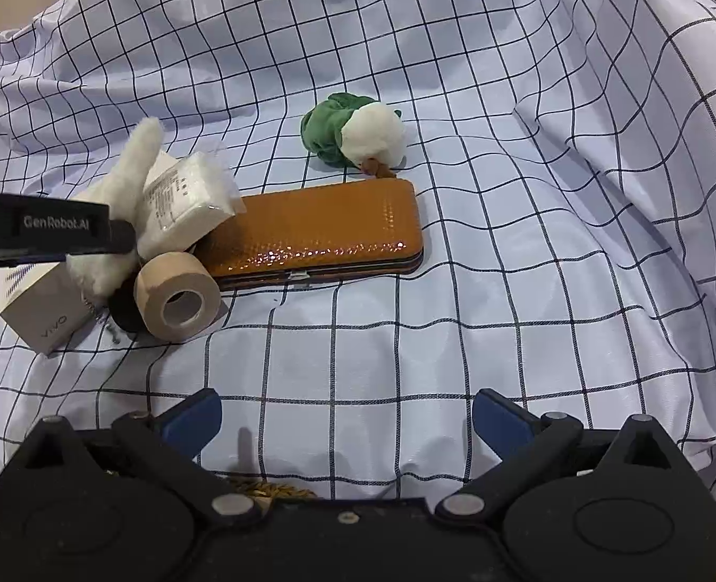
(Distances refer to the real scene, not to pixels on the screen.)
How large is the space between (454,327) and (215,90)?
0.372m

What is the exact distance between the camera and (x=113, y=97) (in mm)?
347

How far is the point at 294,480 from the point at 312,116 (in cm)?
26.1

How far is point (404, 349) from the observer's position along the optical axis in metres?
0.188

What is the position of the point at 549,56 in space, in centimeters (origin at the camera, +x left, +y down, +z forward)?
(-17.4, -21.2, 28.0)

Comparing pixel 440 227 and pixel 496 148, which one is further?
pixel 496 148

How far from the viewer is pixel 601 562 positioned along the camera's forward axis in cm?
3.7

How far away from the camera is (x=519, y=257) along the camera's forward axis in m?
0.224

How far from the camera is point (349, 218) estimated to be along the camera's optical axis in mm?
241

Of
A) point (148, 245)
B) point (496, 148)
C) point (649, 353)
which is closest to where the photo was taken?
point (649, 353)

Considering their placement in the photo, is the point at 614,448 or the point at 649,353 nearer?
the point at 614,448

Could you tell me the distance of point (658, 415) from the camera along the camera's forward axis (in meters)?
0.149

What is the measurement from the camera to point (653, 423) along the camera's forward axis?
7.2 cm

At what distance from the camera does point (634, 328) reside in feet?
0.569

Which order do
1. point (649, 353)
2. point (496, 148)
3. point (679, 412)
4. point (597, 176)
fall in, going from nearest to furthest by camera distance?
point (679, 412)
point (649, 353)
point (597, 176)
point (496, 148)

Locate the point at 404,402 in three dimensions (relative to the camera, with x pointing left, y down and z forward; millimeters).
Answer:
(-21, 51, 175)

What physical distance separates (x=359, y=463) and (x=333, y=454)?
0.013 meters

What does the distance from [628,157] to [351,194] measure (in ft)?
0.618

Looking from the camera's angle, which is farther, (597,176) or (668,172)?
(597,176)

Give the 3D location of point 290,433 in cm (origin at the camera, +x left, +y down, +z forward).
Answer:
(3.2, 6.7, 17.6)

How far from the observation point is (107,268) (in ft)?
0.608

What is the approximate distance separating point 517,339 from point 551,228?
8.1cm

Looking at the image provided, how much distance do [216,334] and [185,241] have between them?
5.5 centimetres
